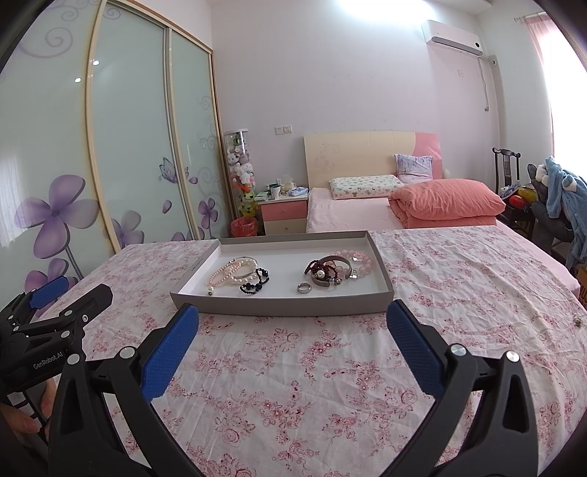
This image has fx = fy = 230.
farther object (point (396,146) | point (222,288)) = point (396,146)
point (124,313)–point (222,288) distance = 0.7 feet
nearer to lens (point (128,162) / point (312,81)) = point (128,162)
